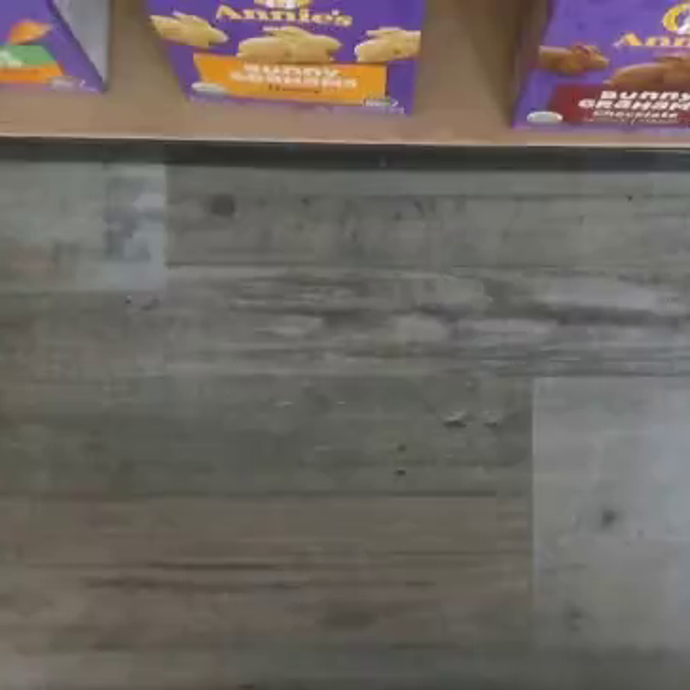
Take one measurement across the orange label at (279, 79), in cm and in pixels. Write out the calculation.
True size ≈ 10.5 cm
Endpoints: (200, 74), (386, 86)
Size in pixels = √((386 - 200)² + (86 - 74)²) = 186 px
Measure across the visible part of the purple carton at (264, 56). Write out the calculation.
True size ≈ 13.5 cm
Endpoints: (171, 56), (416, 56)
Size in pixels = 416 - 171 = 245 px
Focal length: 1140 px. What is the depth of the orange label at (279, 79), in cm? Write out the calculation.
Distance = focal length · true size / size in pixels = 1140 · 10.5 / 186 = 64.4 cm
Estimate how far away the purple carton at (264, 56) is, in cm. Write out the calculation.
Distance = focal length · true size / size in pixels = 1140 · 13.5 / 245 = 62.8 cm
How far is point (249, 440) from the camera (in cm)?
76.8
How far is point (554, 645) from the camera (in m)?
0.770
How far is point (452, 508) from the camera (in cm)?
77.0
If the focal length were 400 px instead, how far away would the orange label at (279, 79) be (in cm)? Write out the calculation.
Distance = focal length · true size / size in pixels = 400 · 10.5 / 186 = 22.6 cm
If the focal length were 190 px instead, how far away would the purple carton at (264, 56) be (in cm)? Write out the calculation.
Distance = focal length · true size / size in pixels = 190 · 13.5 / 245 = 10.5 cm
